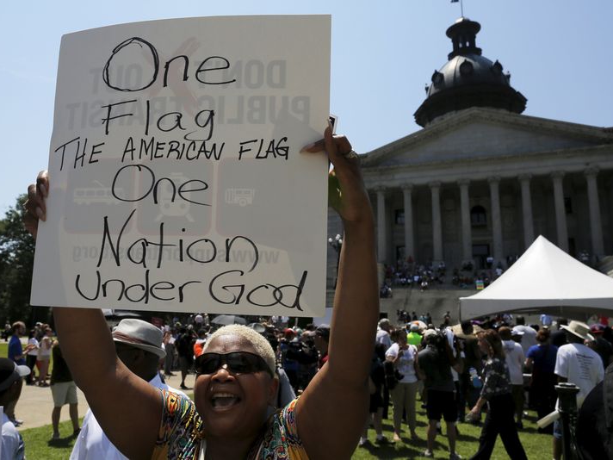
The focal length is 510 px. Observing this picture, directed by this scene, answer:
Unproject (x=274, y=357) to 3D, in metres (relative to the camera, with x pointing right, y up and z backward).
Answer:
(-0.14, -0.54, -2.13)

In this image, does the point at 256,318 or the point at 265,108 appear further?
the point at 256,318

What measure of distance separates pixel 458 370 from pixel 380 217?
134 ft

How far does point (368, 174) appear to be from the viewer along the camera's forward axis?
163ft

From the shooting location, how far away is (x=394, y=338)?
11386 millimetres

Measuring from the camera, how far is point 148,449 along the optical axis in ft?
6.52

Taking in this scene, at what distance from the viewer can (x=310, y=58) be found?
1.94 m

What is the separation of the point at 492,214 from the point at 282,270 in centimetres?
4895

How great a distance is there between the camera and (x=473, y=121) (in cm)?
4741

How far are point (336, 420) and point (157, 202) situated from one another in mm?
1044

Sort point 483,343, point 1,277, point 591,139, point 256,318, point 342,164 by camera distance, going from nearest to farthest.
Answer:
point 342,164
point 483,343
point 256,318
point 591,139
point 1,277

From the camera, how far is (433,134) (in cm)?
4827

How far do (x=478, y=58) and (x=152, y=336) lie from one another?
68504mm

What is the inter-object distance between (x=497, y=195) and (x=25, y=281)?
176ft

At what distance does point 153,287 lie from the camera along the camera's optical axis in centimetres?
188

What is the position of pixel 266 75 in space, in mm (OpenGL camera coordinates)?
(-156, 600, -1969)

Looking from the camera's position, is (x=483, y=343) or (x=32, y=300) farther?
(x=483, y=343)

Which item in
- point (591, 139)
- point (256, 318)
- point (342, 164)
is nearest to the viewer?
point (342, 164)

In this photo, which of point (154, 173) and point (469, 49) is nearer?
point (154, 173)

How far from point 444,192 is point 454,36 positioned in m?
29.5

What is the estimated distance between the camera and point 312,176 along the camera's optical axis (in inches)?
73.3

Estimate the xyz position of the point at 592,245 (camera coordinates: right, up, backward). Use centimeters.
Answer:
(2407, -134, -4331)

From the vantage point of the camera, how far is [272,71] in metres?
1.97
